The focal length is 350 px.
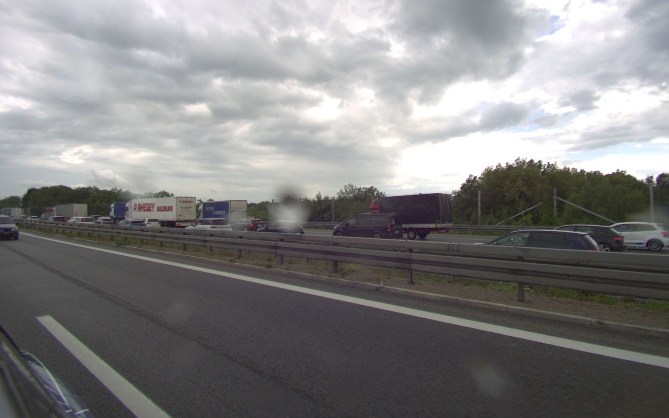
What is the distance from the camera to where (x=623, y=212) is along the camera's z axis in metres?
36.5

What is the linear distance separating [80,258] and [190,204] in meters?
32.2

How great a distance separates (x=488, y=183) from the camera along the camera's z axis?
59.9 metres

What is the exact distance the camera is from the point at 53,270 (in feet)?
30.3

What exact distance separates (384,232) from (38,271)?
17482 mm

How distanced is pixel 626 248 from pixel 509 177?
57439mm

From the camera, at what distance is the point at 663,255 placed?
4.41 meters

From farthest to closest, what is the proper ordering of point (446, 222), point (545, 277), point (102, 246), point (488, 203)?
1. point (488, 203)
2. point (446, 222)
3. point (102, 246)
4. point (545, 277)

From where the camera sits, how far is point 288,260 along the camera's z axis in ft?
47.5

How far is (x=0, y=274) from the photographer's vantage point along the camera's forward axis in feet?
28.4

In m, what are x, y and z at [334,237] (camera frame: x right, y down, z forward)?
(0.11, 0.68, 8.14)

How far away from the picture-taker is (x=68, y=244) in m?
17.3

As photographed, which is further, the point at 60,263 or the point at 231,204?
the point at 231,204

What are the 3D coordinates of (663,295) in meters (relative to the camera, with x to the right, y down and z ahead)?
(4.09, 1.05, 4.26)

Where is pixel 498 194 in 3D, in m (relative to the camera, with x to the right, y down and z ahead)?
(27.19, -2.14, 55.99)

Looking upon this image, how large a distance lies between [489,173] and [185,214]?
179 feet

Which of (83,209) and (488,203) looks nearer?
(488,203)

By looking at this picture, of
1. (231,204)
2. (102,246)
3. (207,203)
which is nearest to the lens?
(102,246)

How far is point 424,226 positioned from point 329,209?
87.6 feet

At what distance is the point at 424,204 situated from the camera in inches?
969

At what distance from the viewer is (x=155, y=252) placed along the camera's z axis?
13077 millimetres

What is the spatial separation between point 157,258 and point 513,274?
10.9 meters

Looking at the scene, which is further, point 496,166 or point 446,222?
point 496,166
